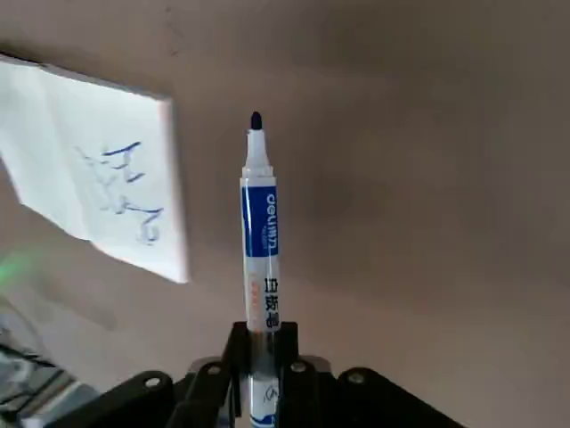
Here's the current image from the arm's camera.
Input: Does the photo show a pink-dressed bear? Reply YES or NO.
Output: NO
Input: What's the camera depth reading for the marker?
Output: Approximately 13.5 cm
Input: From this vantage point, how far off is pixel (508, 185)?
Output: Approximately 19.8 cm
